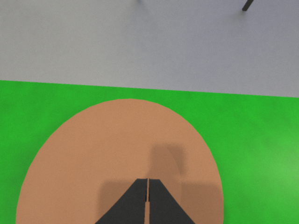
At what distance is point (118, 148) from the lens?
225 mm

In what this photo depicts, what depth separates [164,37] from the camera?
1.431 metres

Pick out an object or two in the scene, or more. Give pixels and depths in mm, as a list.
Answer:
- plate (114, 160): 217 mm

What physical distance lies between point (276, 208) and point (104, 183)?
257 mm

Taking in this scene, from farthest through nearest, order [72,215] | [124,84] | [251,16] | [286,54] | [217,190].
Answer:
1. [251,16]
2. [286,54]
3. [124,84]
4. [217,190]
5. [72,215]

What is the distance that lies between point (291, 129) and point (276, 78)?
4.785 feet

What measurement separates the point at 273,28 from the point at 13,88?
95.55 inches

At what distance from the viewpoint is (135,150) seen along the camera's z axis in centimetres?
22.6

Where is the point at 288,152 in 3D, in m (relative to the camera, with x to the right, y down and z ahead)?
(0.246, 0.072, 0.258)

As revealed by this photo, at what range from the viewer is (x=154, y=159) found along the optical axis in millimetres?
223

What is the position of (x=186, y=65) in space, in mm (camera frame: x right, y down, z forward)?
(332, -416, 1303)

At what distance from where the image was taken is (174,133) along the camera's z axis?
238 millimetres

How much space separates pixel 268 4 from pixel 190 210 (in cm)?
280.2

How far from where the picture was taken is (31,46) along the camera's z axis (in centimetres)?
120.1

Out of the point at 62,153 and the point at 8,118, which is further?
the point at 8,118

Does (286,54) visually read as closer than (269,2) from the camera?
Yes

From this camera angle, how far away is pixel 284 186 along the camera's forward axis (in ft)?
0.760

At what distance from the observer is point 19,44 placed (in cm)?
119.9
